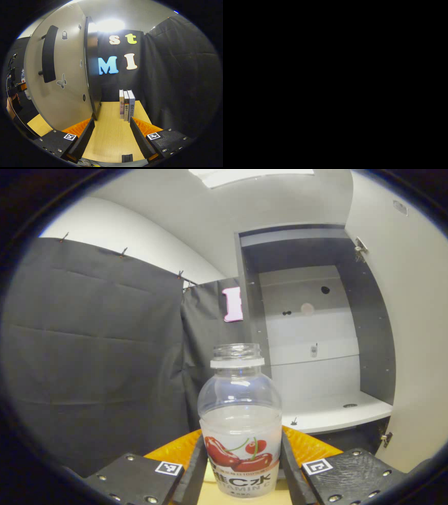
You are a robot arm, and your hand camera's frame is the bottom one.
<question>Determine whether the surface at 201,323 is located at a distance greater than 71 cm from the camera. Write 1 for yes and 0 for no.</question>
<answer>1</answer>
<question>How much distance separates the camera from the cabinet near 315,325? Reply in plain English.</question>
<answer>Depth: 55.8 cm.</answer>
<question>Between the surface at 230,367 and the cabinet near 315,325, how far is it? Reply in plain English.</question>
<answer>Looks like 57.5 cm.</answer>
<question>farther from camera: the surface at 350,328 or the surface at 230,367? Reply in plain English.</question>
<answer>I'd go with the surface at 350,328.</answer>
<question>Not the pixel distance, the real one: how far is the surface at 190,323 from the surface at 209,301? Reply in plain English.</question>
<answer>Close to 26.7 cm.</answer>
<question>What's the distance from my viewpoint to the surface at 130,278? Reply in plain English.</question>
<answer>The surface at 130,278 sits about 95.2 cm away.</answer>
